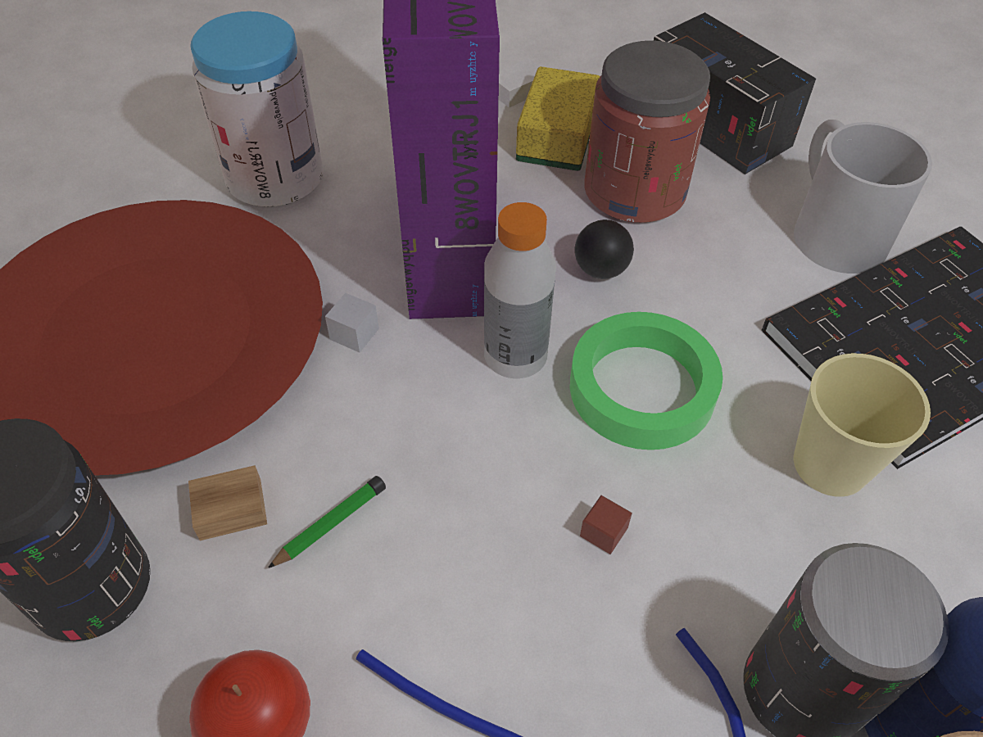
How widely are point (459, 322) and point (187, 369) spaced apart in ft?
0.653

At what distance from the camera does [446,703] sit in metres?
0.488

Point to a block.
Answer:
[516, 82]

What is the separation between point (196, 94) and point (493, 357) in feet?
1.415

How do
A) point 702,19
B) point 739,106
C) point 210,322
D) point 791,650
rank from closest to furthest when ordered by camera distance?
point 791,650 < point 210,322 < point 739,106 < point 702,19

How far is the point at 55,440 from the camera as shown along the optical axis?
1.437 ft

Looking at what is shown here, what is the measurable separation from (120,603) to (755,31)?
0.794 m

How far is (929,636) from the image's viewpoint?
0.395 meters

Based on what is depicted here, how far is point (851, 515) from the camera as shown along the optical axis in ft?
1.867

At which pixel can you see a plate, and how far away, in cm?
[155,330], 65.3 cm

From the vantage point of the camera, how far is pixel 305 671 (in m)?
0.504

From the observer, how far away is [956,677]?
39.8 centimetres

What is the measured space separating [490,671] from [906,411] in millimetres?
299

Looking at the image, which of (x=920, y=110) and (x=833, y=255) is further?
(x=920, y=110)

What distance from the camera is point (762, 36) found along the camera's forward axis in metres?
0.906

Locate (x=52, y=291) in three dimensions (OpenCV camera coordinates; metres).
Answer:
(-0.333, -0.059, 0.671)

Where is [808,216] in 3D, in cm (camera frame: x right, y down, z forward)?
(24.9, -11.9, 69.6)

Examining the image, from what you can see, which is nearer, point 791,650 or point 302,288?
point 791,650

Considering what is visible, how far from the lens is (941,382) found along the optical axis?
24.29 inches
